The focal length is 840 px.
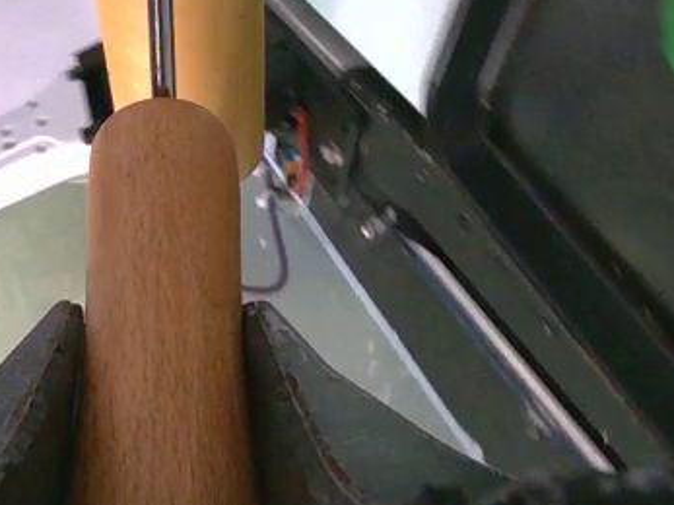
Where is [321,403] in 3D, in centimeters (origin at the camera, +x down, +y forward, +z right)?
(1.7, 9.6, -0.2)

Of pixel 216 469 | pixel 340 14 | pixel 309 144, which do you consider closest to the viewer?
pixel 216 469

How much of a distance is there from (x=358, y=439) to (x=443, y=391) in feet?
1.387

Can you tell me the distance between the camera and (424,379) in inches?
20.45

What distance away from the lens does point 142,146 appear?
5.56 inches

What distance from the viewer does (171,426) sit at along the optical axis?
0.349 ft

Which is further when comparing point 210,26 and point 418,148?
point 418,148

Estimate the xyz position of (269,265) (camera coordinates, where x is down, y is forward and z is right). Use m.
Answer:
(0.010, 0.700, -0.059)

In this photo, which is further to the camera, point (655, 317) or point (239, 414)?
point (655, 317)

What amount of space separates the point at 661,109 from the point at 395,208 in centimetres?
19.9

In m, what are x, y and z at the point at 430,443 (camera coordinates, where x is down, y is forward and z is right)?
(0.019, 0.086, 0.009)

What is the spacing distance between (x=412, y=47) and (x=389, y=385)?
21.6 cm

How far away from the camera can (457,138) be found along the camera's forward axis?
1.410ft

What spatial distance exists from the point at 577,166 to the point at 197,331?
0.295 meters

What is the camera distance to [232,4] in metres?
0.184

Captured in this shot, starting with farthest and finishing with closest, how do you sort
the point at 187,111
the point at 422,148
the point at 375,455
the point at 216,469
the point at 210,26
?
the point at 422,148 > the point at 210,26 > the point at 187,111 > the point at 216,469 > the point at 375,455

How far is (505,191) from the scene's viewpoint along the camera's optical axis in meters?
0.414

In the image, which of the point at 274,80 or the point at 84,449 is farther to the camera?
the point at 274,80

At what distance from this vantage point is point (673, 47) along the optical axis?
1.082ft

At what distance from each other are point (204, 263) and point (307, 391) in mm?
37

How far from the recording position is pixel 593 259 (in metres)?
0.386

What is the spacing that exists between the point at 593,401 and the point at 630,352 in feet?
0.145

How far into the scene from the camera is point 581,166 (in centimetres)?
38.3
